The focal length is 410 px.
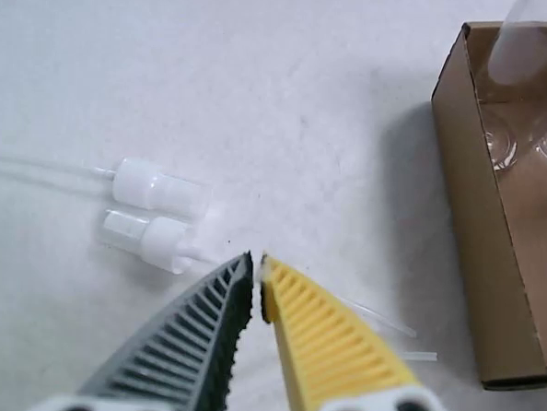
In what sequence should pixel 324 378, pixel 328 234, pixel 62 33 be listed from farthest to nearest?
pixel 62 33 → pixel 328 234 → pixel 324 378

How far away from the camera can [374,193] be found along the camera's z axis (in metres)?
0.26

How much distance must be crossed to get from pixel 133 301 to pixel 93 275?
0.100 ft

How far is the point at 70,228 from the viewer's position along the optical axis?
10.09 inches

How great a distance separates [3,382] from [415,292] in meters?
0.22

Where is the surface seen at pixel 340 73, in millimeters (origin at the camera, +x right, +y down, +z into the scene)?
(48, -95, 300)

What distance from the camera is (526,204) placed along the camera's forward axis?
247 mm

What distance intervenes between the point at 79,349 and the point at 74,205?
8.9cm

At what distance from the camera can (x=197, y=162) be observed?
0.27 meters

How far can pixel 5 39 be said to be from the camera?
342mm

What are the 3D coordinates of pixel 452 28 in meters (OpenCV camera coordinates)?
(0.136, -0.134, 0.315)

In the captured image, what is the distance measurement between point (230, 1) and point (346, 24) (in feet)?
0.32

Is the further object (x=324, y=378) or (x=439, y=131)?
(x=439, y=131)

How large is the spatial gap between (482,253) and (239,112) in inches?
6.92

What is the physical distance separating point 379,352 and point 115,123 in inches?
9.96

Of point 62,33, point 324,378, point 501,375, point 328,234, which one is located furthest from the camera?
point 62,33

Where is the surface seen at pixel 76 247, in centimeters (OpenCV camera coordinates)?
(-11.7, 2.5, 25.0)

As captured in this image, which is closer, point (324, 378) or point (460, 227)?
point (324, 378)

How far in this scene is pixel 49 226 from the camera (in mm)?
258

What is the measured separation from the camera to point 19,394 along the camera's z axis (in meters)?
0.21

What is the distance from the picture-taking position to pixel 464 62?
22.5cm

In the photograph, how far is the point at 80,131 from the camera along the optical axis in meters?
0.29

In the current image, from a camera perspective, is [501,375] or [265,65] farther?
[265,65]
